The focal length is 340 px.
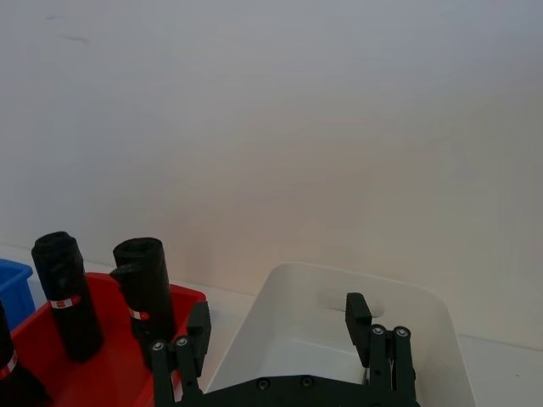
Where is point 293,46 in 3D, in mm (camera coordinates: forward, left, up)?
(361, -26, 171)

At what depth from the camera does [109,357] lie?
1.323 feet

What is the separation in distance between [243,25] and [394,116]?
0.635ft

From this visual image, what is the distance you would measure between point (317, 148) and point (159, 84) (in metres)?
0.213

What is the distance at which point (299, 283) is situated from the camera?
0.405 meters

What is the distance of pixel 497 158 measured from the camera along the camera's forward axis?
1.176 ft

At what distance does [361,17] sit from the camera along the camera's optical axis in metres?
0.335

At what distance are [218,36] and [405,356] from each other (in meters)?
0.368

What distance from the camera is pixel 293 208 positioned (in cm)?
44.2

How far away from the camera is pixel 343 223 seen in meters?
0.433

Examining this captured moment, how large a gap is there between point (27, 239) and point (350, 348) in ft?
1.874

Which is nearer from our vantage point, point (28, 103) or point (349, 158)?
point (349, 158)

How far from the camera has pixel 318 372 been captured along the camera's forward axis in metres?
0.393

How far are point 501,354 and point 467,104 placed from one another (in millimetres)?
327

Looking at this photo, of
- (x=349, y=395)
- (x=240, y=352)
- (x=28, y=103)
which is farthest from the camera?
(x=28, y=103)

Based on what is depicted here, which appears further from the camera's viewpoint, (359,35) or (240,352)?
(359,35)

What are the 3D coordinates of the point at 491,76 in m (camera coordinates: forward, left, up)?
(0.330, -0.221, 0.127)

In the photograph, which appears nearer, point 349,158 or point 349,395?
point 349,395

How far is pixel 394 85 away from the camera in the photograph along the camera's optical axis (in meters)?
0.354

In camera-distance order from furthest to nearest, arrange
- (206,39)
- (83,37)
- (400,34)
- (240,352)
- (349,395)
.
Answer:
1. (83,37)
2. (206,39)
3. (400,34)
4. (240,352)
5. (349,395)

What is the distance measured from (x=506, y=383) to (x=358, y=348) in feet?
1.256

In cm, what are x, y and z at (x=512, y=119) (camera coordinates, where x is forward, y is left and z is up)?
(34.0, -24.9, 8.7)

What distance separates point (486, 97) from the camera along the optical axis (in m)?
0.338
